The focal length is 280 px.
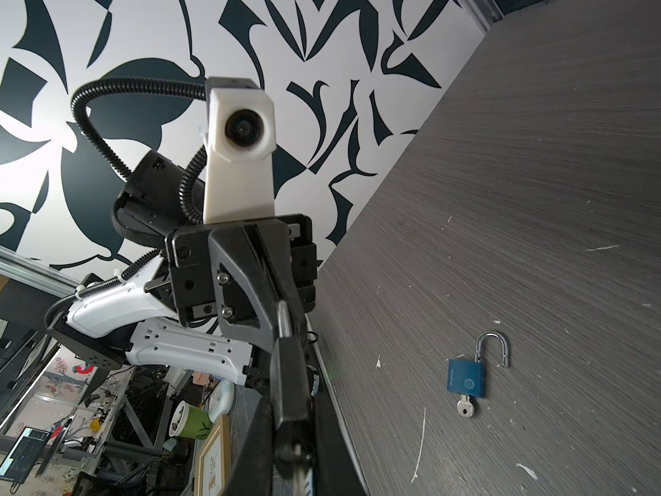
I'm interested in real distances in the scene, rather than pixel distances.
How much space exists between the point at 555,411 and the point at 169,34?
2.538 feet

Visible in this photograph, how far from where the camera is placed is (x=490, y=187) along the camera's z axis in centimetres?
45.3

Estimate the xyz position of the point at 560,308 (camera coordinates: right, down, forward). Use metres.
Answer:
(0.232, 0.058, 0.320)

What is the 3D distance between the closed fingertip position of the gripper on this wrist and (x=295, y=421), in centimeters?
2.2

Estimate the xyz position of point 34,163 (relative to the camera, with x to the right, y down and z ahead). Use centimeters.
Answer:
(-61.5, -16.5, 50.0)

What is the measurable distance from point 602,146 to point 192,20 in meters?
0.668

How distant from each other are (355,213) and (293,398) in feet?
2.392

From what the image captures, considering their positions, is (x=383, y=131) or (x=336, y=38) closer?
(x=336, y=38)

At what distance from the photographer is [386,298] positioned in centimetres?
50.7

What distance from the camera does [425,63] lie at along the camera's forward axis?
2.277 feet

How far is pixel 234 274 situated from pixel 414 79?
72.5 cm

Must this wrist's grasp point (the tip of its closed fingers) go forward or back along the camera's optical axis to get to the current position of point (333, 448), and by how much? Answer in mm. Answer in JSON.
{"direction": "back", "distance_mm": 24}

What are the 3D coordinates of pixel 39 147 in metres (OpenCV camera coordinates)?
(-0.596, -0.195, 0.493)

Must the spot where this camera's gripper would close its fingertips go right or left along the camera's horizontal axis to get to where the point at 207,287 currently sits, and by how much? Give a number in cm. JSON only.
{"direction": "left", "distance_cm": 6.7}

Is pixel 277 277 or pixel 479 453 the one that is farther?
pixel 479 453

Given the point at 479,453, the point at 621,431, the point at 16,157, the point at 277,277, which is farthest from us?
the point at 16,157

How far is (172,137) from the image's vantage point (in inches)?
22.41

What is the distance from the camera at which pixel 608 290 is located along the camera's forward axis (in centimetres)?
30.0

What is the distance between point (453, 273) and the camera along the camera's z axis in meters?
0.431

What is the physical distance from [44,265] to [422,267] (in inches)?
32.82

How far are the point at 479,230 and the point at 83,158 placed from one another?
758mm

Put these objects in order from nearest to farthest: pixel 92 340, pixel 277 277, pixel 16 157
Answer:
pixel 277 277 < pixel 92 340 < pixel 16 157

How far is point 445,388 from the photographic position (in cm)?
36.3

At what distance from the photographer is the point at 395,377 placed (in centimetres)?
42.0

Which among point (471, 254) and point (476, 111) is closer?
point (471, 254)

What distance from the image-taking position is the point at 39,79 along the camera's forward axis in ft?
1.505

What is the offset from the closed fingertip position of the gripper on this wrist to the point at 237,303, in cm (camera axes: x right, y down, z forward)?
(-4.2, -2.1, 6.7)
